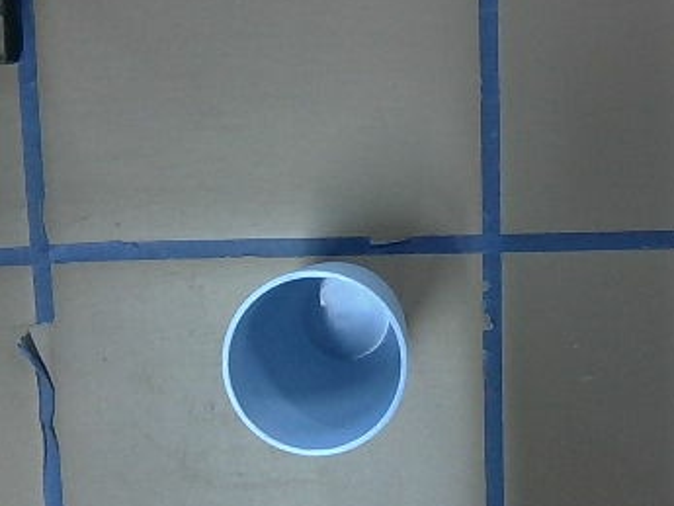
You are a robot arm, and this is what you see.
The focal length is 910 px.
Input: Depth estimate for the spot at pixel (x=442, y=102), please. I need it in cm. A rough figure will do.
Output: 47
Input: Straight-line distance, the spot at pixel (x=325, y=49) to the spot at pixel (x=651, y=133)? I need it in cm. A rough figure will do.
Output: 18
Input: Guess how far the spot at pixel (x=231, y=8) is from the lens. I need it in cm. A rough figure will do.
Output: 48
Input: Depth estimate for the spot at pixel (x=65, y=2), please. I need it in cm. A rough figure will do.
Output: 49
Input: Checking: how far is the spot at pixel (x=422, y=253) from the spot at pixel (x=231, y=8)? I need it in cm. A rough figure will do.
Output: 16
